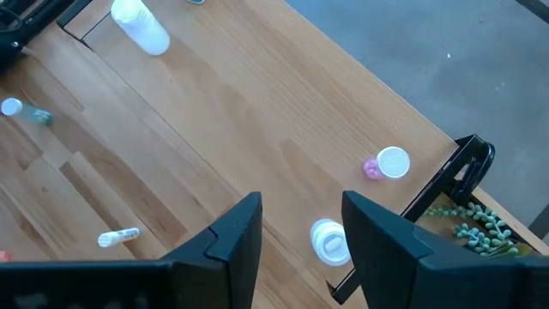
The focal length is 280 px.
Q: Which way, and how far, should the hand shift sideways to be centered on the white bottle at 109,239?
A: 0.241 meters to the left
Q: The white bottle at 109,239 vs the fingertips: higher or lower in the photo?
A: Lower
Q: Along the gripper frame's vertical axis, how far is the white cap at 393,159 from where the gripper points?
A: 0.028 meters down
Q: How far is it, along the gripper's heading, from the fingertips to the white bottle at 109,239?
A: Approx. 0.209 meters
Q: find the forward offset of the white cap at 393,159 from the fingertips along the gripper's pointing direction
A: Approx. 0.118 meters
